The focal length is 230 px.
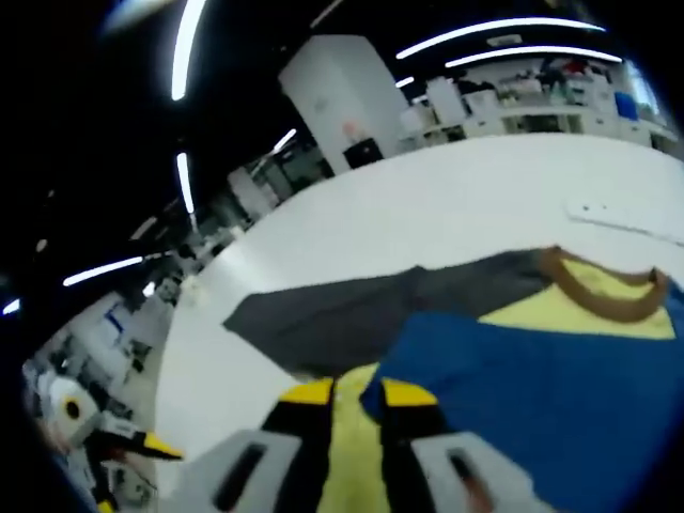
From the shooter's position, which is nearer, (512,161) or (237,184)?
(512,161)

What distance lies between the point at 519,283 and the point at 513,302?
21 mm

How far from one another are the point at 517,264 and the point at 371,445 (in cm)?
18.2

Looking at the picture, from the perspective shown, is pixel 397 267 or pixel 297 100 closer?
pixel 397 267

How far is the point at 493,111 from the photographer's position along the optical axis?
1306mm

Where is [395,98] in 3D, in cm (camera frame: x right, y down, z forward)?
(56.9, -233.0, 223.0)

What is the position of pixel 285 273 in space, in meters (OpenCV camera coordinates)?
(-0.124, -0.005, 0.404)

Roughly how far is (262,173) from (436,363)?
6047mm

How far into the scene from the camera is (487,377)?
0.108m

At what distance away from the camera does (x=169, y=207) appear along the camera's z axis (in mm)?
3712

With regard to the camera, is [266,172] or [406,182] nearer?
[406,182]

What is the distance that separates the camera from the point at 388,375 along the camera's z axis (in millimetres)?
138

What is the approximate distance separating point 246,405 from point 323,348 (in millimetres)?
104

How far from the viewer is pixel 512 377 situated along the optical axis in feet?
0.324

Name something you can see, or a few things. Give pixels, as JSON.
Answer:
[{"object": "shirt", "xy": [534, 395]}, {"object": "brown collar", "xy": [599, 294]}]

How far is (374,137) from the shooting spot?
213.3 cm

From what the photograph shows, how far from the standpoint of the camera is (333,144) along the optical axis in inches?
99.40

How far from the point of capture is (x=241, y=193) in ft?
15.806
